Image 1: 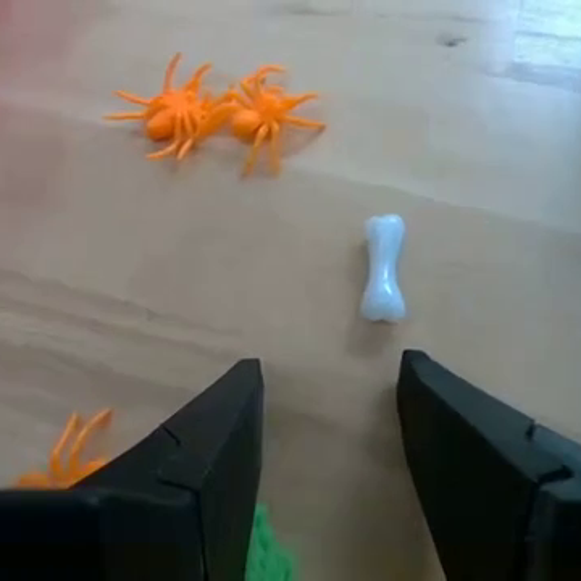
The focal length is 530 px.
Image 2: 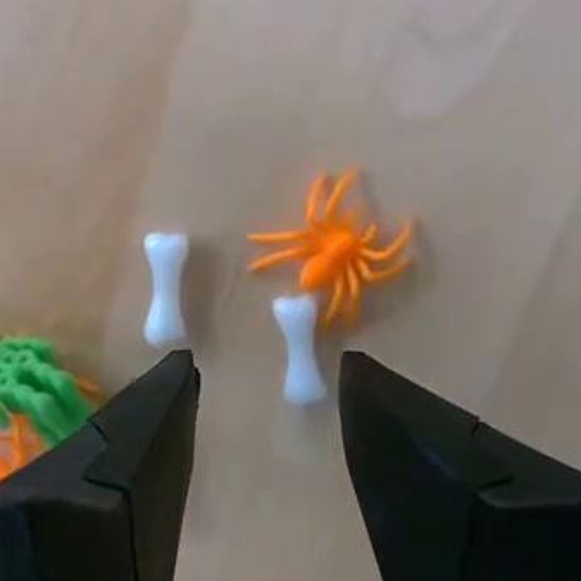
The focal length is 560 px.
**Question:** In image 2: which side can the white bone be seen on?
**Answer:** left

